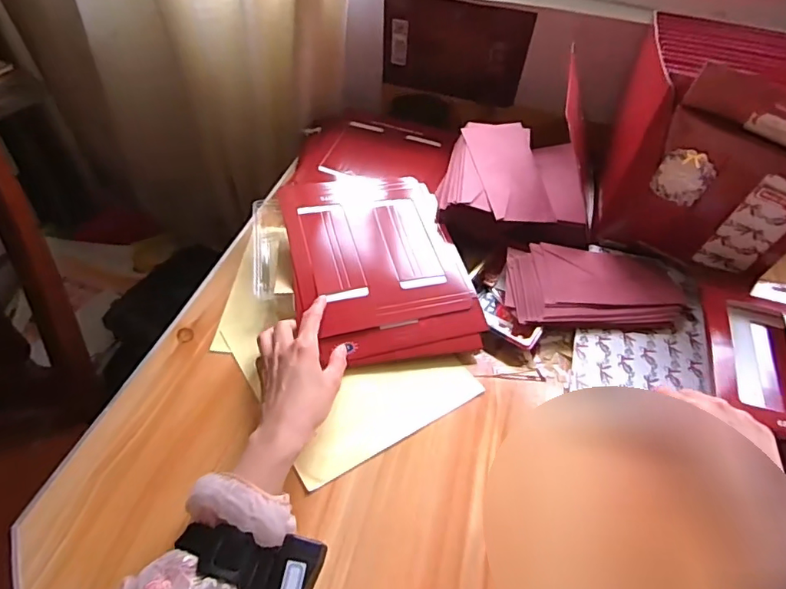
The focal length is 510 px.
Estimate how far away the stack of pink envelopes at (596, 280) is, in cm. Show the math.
Edge pixels: (505, 284), (682, 291)
Real size ≈ 22.2 cm
Size in the image = √((682 - 505)² + (291 - 284)²) = 177 px
Depth = focal length · real size / size in the image = 510 · 22.2 / 177 = 64.0 cm
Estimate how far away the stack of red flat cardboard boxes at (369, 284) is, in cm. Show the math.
Edge pixels: (294, 290), (475, 290)
Real size ≈ 22.7 cm
Size in the image = 475 - 294 = 181 px
Depth = focal length · real size / size in the image = 510 · 22.7 / 181 = 64.0 cm
